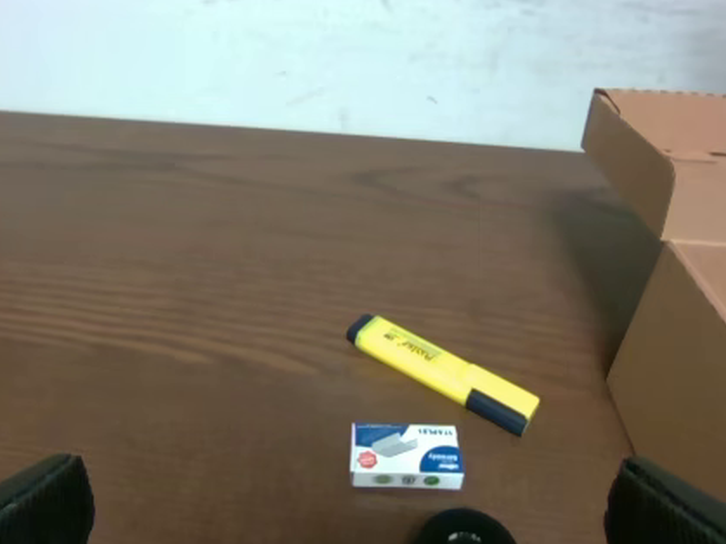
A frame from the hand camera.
**Question:** what's the forward distance to the yellow highlighter at [489, 394] from the fingertips along the tool axis
**Answer:** About 176 mm

**Question:** What's the lateral misalignment of the yellow highlighter at [489, 394] relative to the jaws?
**Answer:** Right: 77 mm

